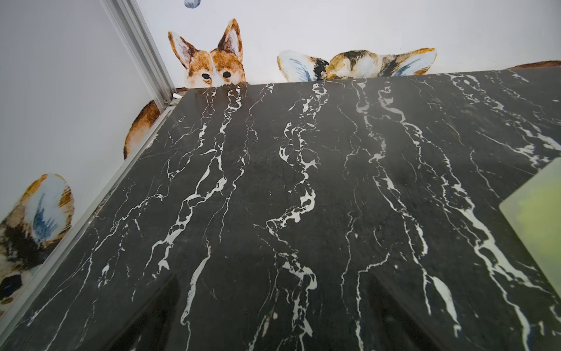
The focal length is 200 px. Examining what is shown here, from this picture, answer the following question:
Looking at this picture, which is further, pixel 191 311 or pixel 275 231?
pixel 275 231

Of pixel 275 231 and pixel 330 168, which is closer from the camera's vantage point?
pixel 275 231

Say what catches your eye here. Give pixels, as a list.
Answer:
- box [534, 219]

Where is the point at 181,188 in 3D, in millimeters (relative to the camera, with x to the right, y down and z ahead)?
(-113, 19, 239)

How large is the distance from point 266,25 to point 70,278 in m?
0.42

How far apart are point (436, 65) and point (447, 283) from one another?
388 millimetres

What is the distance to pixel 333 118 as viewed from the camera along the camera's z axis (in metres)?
0.30

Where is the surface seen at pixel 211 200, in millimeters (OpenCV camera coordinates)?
(-71, 31, 223)

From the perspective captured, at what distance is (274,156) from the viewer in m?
0.26

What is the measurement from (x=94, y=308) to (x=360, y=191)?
0.861 ft

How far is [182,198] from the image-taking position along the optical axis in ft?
0.75

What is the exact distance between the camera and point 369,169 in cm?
22.9

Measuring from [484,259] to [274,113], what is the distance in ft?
0.93

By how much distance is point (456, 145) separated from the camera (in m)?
0.24

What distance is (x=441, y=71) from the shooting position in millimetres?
375

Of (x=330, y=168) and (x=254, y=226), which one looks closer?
(x=254, y=226)

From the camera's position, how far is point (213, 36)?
1.217 feet

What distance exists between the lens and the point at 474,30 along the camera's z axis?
0.33m
